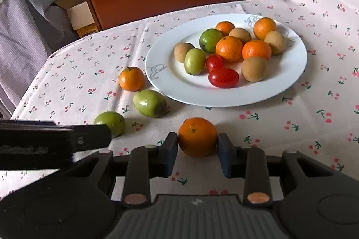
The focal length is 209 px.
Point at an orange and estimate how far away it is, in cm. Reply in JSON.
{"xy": [197, 136], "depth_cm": 13.8}
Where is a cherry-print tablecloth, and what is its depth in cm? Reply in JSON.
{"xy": [339, 96], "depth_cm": 18.1}
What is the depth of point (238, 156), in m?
0.099
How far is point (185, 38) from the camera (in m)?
0.307
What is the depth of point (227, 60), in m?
0.239
